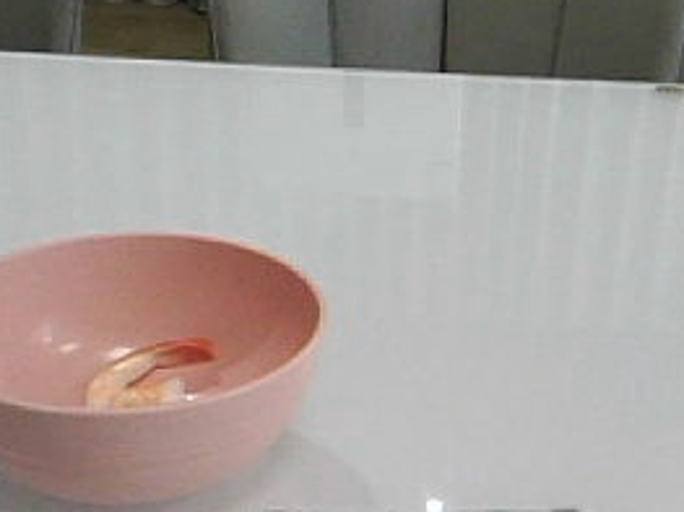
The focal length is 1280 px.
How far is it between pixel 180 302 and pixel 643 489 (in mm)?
185

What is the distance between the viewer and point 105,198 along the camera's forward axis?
2.238 feet

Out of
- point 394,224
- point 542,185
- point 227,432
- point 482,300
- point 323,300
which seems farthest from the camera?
point 542,185

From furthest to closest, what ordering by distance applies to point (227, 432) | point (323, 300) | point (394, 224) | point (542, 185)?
point (542, 185)
point (394, 224)
point (323, 300)
point (227, 432)

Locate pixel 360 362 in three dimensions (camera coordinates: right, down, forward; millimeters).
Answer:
(8, 44, 526)

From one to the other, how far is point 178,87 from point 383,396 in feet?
1.373

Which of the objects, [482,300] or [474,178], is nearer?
[482,300]

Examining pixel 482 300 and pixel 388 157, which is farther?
pixel 388 157

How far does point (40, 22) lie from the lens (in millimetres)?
1255

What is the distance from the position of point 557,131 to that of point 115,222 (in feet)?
0.984

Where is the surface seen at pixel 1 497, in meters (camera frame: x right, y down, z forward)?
(-0.114, 0.081, 0.435)

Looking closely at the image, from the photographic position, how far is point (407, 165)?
2.447 feet

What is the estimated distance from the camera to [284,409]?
40.9 cm

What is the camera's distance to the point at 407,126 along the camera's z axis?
809 mm

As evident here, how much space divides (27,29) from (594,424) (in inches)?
36.41

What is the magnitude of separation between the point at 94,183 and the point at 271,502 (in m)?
0.317

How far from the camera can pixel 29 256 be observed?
0.472m

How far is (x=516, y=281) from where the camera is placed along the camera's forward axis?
1.977ft

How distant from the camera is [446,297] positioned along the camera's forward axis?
1.921 ft

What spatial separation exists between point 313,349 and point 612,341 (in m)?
0.190

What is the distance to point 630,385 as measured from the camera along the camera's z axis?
51.5cm

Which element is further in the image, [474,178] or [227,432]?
[474,178]

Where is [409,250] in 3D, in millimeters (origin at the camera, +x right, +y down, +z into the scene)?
(34, -3, 634)
